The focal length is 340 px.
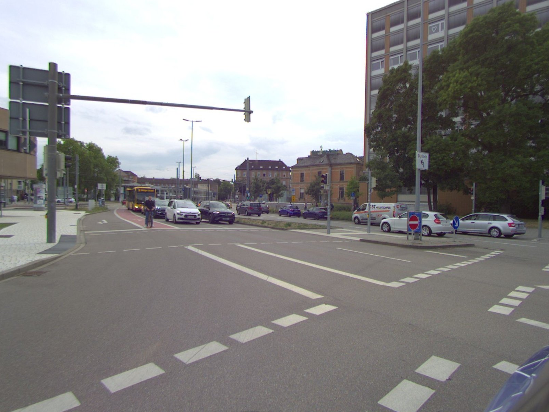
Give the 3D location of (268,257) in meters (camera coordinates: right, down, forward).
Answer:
(-0.17, 1.33, 9.19)

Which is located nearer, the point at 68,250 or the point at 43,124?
the point at 68,250

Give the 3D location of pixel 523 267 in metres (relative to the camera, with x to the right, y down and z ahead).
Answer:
(6.60, 1.57, 9.56)

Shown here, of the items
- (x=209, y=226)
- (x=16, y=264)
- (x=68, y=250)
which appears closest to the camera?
(x=16, y=264)

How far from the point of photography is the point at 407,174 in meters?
36.4

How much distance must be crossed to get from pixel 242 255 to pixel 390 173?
1054 inches

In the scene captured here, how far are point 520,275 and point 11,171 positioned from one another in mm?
29594

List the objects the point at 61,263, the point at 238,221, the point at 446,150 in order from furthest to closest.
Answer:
the point at 446,150 → the point at 238,221 → the point at 61,263

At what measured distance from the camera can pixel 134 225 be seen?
1969cm

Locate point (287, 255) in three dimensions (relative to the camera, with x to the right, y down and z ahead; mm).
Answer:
(342, 1345, 9586)

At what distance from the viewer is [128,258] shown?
28.9 ft

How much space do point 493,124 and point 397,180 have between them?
9158 millimetres

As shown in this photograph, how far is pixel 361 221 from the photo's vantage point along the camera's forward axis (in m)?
31.4

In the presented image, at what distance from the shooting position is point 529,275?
8.15 m

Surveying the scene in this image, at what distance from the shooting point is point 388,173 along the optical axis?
32.4 meters

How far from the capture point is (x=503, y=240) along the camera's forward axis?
18261 millimetres

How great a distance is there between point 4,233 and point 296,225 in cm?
1547

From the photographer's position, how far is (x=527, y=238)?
2037 centimetres

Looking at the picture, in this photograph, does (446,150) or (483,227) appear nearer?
(483,227)

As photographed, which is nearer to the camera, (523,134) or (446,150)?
(446,150)

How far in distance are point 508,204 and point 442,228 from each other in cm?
2082

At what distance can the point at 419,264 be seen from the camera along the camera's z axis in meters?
9.07

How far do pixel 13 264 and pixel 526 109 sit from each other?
1387 inches
